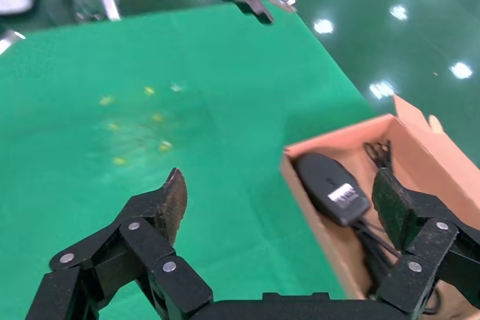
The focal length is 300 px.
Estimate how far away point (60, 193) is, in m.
0.37
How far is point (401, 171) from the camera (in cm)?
42.4
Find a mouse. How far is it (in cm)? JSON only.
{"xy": [330, 187], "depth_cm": 34.6}
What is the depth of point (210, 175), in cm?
40.5
